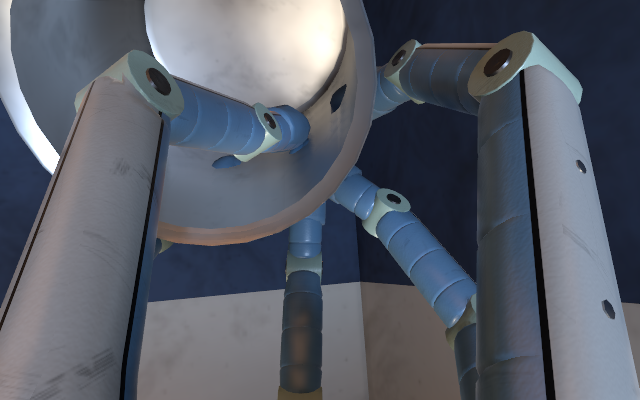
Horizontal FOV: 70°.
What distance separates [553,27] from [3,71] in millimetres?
1253

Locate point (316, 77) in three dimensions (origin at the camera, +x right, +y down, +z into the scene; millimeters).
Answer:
(-2, -53, 195)

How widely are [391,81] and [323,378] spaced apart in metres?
2.031

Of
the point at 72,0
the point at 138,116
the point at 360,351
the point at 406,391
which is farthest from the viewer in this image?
the point at 360,351

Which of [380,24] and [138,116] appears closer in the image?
[138,116]

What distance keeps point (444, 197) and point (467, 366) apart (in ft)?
4.797

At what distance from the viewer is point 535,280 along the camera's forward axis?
4.9cm

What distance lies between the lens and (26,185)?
1.671 m

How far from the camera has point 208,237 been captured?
0.428 ft

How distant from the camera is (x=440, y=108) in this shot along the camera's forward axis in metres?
1.528

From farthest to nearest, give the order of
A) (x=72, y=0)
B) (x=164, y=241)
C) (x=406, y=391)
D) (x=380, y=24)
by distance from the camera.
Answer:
1. (x=380, y=24)
2. (x=406, y=391)
3. (x=164, y=241)
4. (x=72, y=0)

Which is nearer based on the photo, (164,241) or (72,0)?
(72,0)

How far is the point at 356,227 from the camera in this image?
2.138 m

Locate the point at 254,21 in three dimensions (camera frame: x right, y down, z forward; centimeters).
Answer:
(-2.7, -7.3, 18.5)

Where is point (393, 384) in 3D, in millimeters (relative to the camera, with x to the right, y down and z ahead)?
(299, 751, 1847)

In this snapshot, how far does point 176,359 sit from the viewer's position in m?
1.778

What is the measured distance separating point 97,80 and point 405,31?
1.788m

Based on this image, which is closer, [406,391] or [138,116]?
[138,116]

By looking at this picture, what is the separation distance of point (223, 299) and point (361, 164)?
84.6cm

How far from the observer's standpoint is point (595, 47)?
1.008 m

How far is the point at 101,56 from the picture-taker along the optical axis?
150 millimetres

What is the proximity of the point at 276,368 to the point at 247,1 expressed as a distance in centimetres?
191.3

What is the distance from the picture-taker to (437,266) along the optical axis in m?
0.130
